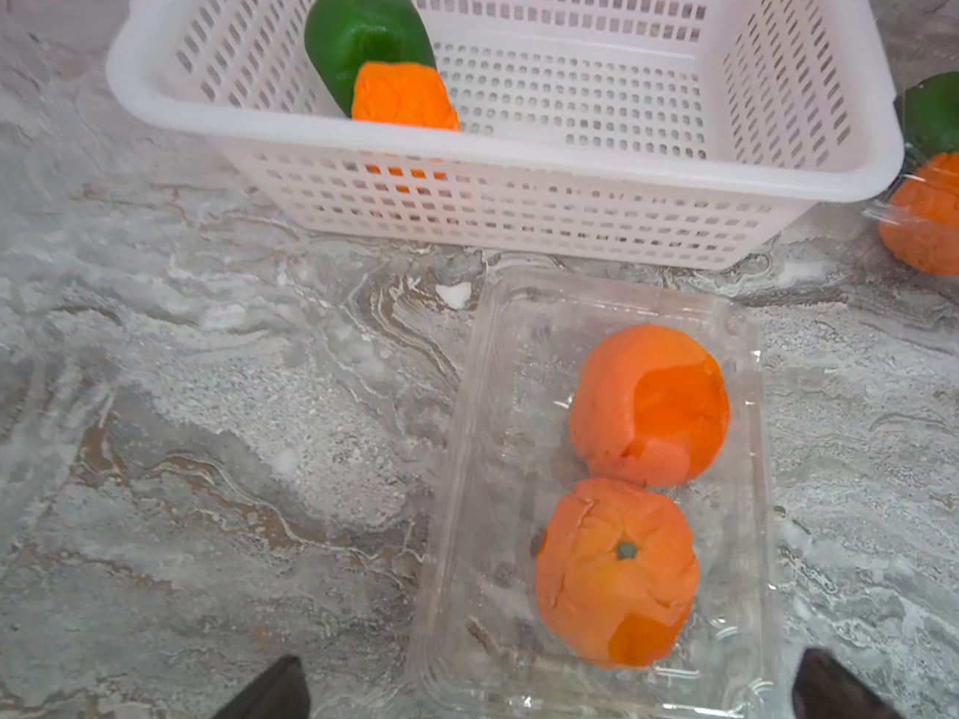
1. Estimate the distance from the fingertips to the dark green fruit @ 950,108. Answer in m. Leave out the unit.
0.405
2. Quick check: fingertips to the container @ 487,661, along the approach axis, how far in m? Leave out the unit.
0.088
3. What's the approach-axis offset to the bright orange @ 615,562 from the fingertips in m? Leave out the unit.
0.075
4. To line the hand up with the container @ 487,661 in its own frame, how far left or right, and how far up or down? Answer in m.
0.030 to the left and 0.116 down
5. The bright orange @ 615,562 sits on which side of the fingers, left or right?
right
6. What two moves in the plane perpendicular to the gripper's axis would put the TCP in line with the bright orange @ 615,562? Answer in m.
0.023 to the right and 0.047 down
